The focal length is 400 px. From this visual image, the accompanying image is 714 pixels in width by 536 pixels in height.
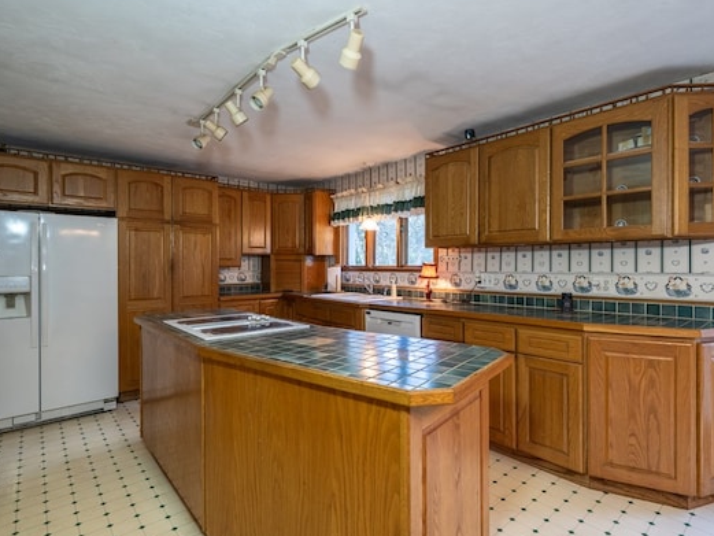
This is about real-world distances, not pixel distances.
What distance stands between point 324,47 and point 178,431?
6.70ft

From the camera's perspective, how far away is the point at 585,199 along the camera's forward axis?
8.11 feet

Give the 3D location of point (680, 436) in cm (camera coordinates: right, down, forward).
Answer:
(162, 84, 198)

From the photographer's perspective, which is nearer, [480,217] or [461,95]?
[461,95]

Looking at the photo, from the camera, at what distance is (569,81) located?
2306 mm

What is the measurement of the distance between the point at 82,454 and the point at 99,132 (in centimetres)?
237

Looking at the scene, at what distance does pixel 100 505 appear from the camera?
7.00ft

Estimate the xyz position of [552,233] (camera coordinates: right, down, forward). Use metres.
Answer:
(1.27, -0.22, 2.57)

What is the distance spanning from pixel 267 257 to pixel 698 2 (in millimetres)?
4363

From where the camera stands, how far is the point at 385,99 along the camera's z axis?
8.38ft

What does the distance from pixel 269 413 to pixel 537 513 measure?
1.51 m

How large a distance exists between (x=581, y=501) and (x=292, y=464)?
167 cm

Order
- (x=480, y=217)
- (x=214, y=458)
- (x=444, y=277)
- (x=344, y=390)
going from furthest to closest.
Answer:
1. (x=444, y=277)
2. (x=480, y=217)
3. (x=214, y=458)
4. (x=344, y=390)

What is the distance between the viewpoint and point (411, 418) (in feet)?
3.71

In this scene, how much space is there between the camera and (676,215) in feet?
6.89

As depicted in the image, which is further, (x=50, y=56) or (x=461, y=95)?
(x=461, y=95)

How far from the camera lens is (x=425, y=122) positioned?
2973 mm

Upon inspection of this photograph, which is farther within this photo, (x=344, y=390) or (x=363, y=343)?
(x=363, y=343)

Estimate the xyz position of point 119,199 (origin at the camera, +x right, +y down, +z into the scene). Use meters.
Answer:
(-2.09, -0.61, 3.60)

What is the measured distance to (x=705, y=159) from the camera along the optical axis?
7.07 ft

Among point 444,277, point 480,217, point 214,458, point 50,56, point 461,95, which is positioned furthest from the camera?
point 444,277

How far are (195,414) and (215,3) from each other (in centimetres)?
175

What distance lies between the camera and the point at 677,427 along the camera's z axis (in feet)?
6.52
